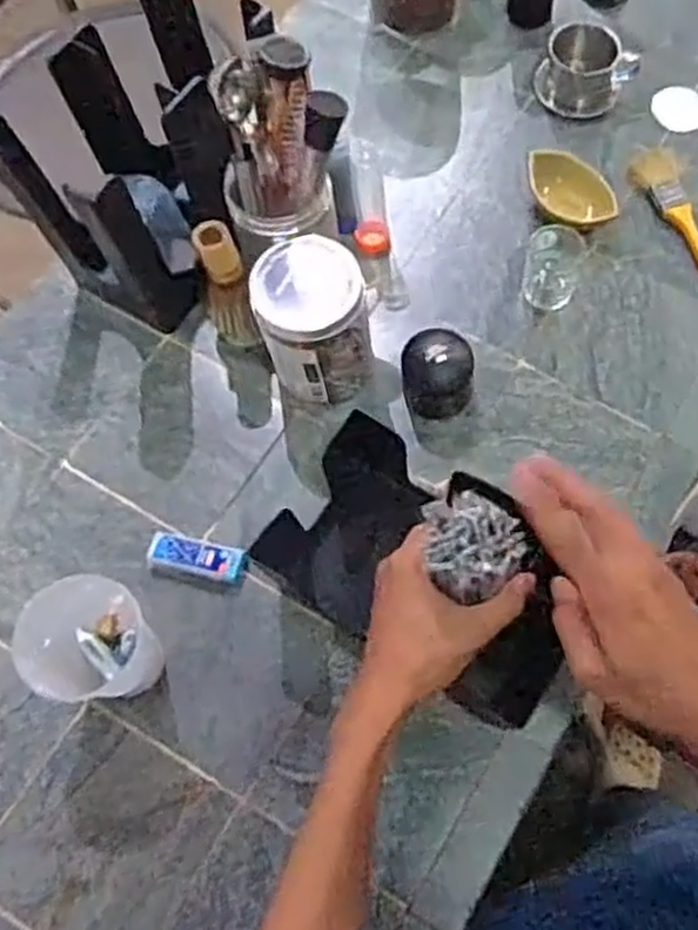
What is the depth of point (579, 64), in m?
0.881
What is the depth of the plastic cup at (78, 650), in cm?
65.6
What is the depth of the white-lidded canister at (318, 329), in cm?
73.5
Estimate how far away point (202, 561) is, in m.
0.704
